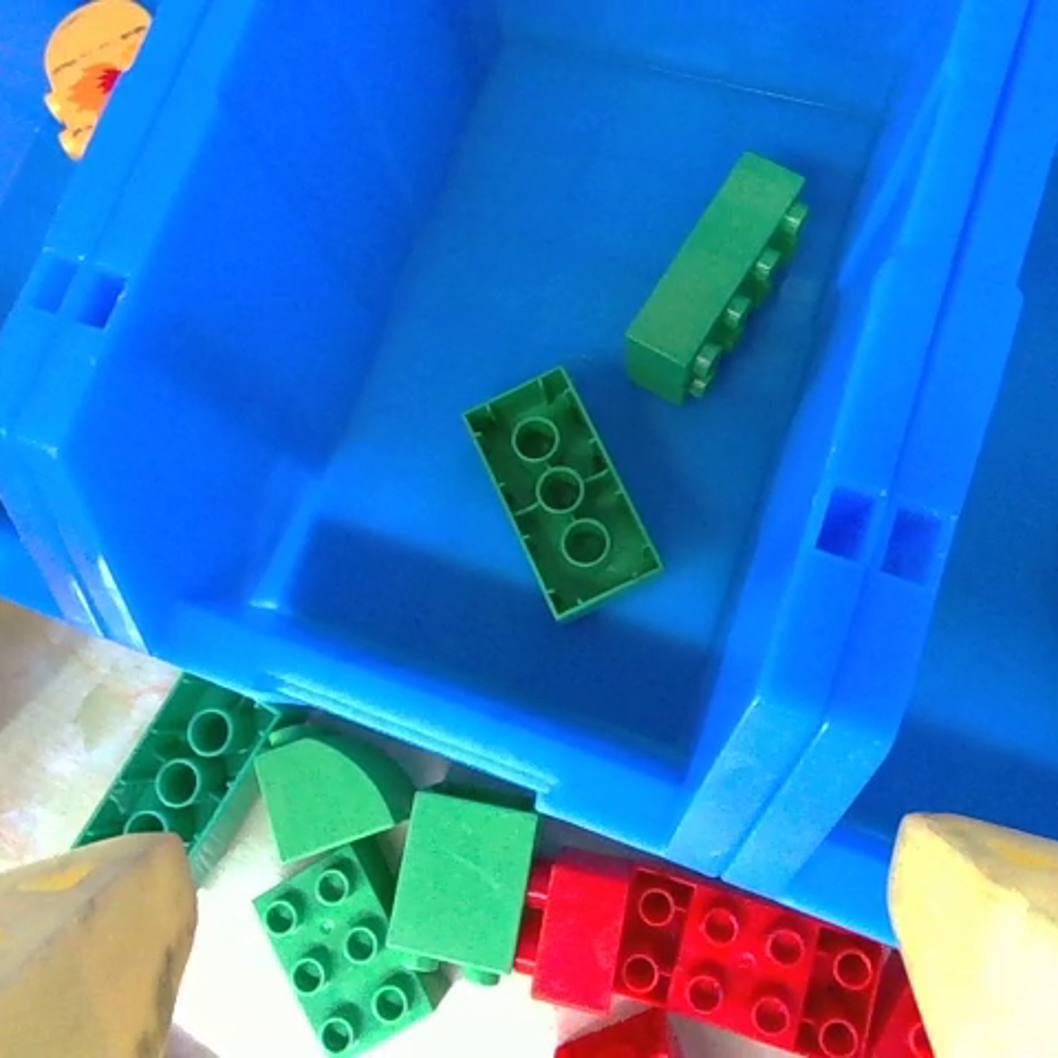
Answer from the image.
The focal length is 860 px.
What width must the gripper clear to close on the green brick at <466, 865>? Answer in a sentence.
The width of the green brick at <466, 865> is 31 millimeters.
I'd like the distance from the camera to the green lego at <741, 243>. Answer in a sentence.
The camera is separated from the green lego at <741, 243> by 231 millimeters.
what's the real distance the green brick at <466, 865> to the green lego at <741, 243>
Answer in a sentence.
Going straight from the green brick at <466, 865> to the green lego at <741, 243> covers 177 millimeters.
